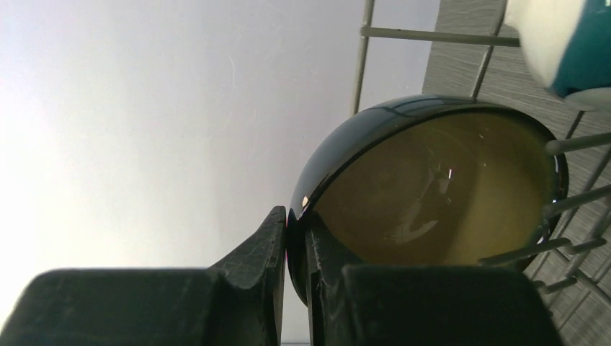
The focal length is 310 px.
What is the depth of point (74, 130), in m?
0.562
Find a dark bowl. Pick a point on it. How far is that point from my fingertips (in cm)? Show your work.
Where the fingertips would meet: at (295, 214), depth ≈ 14.9 cm
Dark bowl: at (425, 192), depth ≈ 18.0 cm
Ahead = object depth - fingertip depth = 18.0 - 14.9 = 3.1 cm
Right of the fingertips ≈ 7.5 cm
Down from the fingertips ≈ -0.9 cm
Distance = sqrt(ahead^2 + right^2 + down^2) = sqrt(3.1^2 + 7.5^2 + (-0.9)^2) = 8.2 cm
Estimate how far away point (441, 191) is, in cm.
17.8
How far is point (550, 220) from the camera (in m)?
0.151
